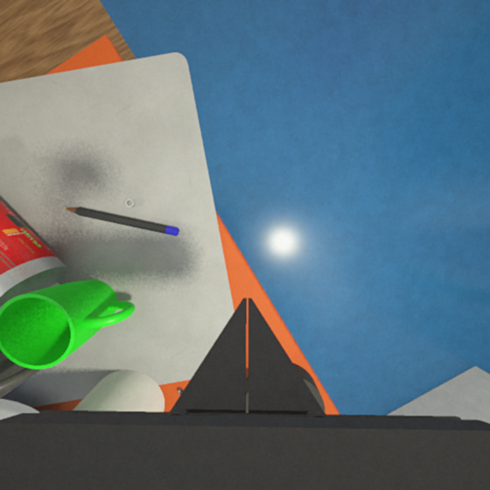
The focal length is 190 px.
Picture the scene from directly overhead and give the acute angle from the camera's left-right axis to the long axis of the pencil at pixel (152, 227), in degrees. 12
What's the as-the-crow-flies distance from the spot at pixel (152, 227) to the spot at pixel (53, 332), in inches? 6.2
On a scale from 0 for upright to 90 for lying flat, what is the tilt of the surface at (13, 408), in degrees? 78
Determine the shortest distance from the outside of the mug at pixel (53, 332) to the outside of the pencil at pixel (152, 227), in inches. 2.9
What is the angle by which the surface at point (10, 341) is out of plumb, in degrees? 0
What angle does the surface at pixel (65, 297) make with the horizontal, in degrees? 89
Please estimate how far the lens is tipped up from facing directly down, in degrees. 5
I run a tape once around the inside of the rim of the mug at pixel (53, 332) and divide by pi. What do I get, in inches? 2.6
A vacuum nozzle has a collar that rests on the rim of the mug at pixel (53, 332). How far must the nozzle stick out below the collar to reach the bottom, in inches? 2.6
